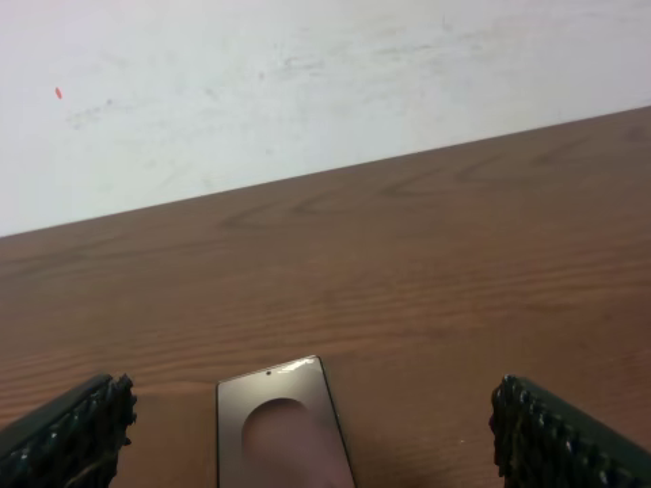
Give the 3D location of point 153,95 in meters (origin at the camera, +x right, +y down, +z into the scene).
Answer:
(-0.210, -0.181, 0.530)

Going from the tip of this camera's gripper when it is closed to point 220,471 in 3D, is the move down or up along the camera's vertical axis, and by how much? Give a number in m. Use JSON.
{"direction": "down", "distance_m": 0.102}

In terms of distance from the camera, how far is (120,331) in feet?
1.248

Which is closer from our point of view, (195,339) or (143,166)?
(195,339)

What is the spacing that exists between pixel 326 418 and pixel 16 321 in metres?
0.328

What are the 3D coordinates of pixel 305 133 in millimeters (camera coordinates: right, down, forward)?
(-27, -149, 593)

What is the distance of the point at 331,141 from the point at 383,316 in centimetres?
32.3

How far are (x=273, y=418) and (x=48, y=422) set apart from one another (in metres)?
0.233

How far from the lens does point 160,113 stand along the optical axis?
542 millimetres

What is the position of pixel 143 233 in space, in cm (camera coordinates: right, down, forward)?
(-22.3, -1.2, 53.1)

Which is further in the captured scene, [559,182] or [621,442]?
[559,182]

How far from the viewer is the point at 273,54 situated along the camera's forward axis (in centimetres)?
53.7

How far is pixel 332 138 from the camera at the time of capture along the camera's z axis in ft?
1.982

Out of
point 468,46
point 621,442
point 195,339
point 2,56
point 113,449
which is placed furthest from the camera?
point 468,46

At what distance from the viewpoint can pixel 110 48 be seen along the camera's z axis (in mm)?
497

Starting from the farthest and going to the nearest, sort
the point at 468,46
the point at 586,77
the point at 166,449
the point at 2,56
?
the point at 586,77 > the point at 468,46 > the point at 2,56 > the point at 166,449

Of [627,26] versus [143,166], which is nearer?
[143,166]

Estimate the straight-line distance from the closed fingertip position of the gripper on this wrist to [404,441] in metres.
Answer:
0.193

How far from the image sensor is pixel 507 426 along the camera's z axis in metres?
0.095

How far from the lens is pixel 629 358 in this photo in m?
0.289

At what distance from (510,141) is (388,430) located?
1.596 feet

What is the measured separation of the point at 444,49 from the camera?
1.906 ft

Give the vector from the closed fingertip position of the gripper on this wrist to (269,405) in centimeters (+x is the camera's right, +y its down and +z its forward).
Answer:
(-3.4, 7.5, 20.0)

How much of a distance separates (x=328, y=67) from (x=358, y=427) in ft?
1.452

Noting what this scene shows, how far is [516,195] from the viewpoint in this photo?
0.491 m

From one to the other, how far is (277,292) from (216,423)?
0.137 metres

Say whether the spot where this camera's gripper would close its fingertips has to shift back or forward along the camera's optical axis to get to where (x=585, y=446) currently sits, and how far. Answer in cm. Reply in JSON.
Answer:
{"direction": "back", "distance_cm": 2.5}
